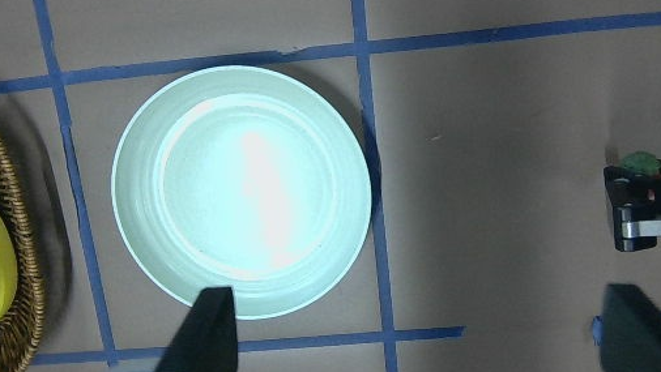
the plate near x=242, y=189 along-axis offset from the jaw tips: 30.8 centimeters
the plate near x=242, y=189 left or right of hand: Left
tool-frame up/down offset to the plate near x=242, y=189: 5.3 centimeters down
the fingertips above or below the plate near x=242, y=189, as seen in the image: Below
